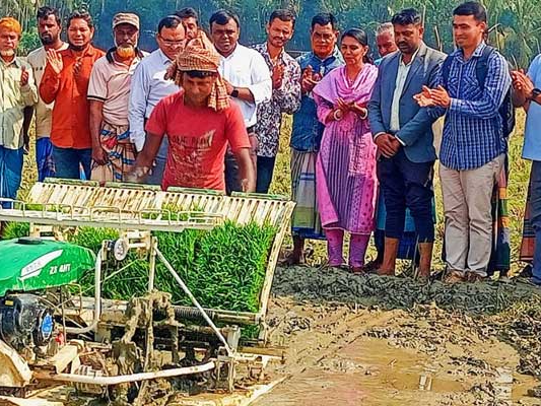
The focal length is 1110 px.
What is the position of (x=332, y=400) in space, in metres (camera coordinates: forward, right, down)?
(6.00, 0.33, 1.06)

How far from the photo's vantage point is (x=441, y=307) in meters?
8.12

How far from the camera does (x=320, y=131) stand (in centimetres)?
936

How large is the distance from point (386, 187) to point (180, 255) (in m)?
3.04

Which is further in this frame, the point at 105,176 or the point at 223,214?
the point at 105,176

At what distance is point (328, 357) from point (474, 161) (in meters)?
2.36

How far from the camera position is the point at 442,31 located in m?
38.0

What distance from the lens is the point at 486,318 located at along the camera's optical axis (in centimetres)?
787

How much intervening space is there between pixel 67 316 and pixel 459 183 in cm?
406

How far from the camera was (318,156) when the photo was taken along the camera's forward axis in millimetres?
9220

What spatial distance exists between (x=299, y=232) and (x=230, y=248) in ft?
10.9

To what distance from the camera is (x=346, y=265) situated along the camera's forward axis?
30.9 ft

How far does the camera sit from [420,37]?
28.7 feet

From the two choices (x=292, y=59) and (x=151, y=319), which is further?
(x=292, y=59)

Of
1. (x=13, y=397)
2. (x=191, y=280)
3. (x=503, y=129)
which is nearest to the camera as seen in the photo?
(x=13, y=397)

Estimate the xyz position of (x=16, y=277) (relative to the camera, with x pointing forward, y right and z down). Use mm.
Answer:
(4947, -1136, 334)

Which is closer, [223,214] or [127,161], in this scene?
[223,214]

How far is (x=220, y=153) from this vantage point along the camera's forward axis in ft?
23.9

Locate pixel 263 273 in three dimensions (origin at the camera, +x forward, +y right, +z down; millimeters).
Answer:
(6154, -39, 390)

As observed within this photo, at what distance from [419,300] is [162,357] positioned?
2854 mm

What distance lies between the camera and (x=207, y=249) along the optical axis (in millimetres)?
6176

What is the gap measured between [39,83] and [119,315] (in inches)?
178

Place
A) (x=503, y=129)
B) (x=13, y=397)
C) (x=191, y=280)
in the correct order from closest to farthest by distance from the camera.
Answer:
(x=13, y=397), (x=191, y=280), (x=503, y=129)
